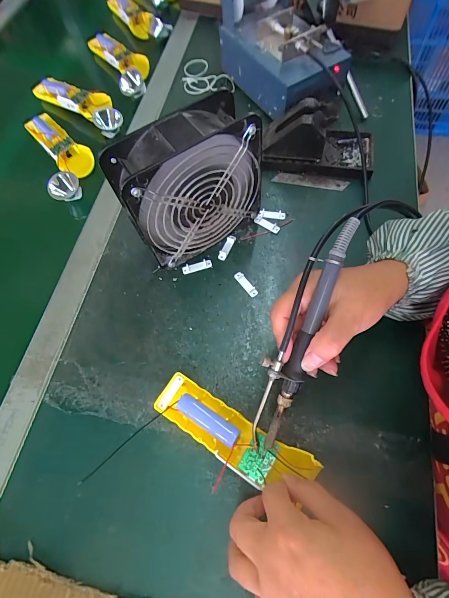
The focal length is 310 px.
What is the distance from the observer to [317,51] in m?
0.425

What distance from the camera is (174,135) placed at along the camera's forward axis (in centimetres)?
27.0

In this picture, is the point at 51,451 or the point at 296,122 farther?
the point at 296,122

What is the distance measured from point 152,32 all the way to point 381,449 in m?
0.819

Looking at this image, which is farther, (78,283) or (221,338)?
(78,283)

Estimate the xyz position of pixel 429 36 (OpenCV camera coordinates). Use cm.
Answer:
(74.4, -95.4, 109.1)

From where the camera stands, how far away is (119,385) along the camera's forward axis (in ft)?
1.104

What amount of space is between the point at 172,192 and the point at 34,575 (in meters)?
0.356

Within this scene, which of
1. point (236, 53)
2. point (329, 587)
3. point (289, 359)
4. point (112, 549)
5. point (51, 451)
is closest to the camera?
point (329, 587)

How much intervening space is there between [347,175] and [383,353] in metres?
0.250

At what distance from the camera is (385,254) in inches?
11.14

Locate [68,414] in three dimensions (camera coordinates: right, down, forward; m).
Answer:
(-0.165, 0.122, 0.329)

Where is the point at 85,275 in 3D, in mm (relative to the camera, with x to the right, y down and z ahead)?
(-179, -30, 397)

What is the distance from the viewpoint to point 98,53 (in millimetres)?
598

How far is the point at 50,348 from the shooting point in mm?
357

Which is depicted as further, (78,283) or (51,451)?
(78,283)

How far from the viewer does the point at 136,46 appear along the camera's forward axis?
2.232 feet

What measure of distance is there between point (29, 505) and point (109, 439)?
89 mm

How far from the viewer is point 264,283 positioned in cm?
37.2

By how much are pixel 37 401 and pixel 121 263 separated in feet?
0.598

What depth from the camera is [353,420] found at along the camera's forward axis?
0.306 meters

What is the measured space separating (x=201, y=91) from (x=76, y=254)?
1.205 ft

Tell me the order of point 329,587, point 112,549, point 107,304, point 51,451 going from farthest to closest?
point 107,304
point 51,451
point 112,549
point 329,587
